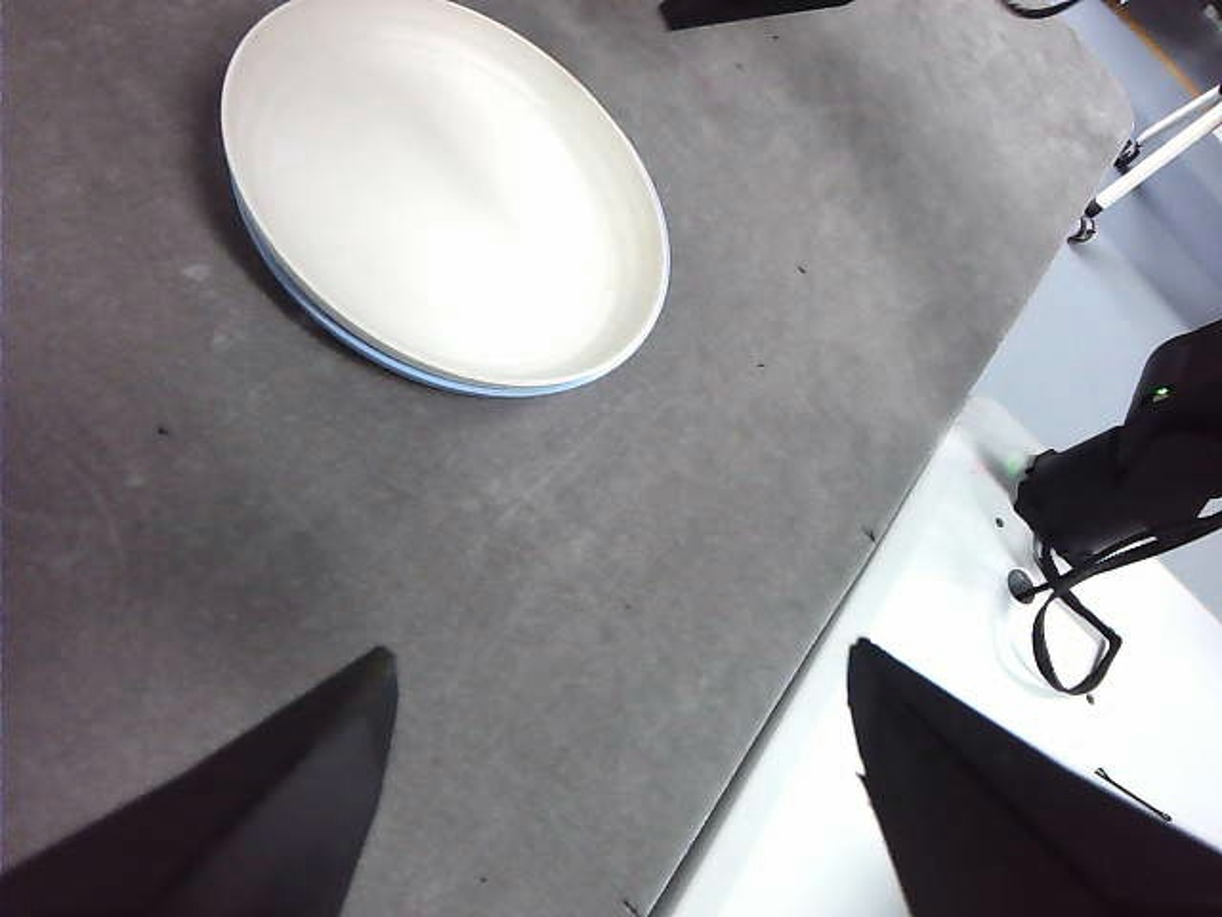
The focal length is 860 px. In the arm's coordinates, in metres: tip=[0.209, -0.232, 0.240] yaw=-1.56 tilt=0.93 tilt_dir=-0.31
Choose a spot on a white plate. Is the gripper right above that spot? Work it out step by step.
White plate: at (434, 180)
Going straight down, the gripper lands at: (381, 827)
Error right in the image ≈ -0.016 m (measured in the arm's xy plane; from this camera angle, the point appears right of the landing spot)
Error up in the image ≈ 0.278 m
Image right, in the arm's axes = (cos(yaw), sin(yaw)) = (cos(-1.56), sin(-1.56)) = (0.011, -1.000)
Image up, in the arm's axes = (-sin(yaw), cos(yaw)) = (1.000, 0.011)
Move = error right · image right + error up · image up = -0.016 · (0.011, -1.000) + 0.278 · (1.000, 0.011) = (0.278, 0.019) m
New position = tip + move = (0.209, -0.232) + (0.278, 0.019) = (0.487, -0.213) m
Length of the move = √(0.278² + 0.019²) = 0.279 m
Lined up (within 0.02 m)? 0.279 ≥ 0.02, so no
